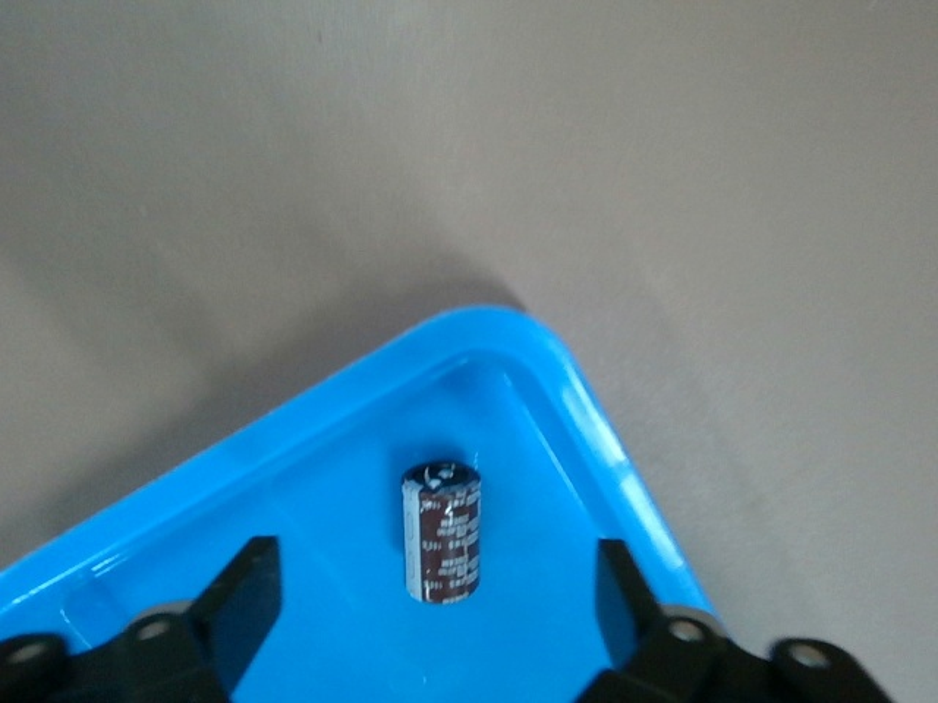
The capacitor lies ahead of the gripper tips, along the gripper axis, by 39 millimetres.
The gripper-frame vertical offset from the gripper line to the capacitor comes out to 12 millimetres up.
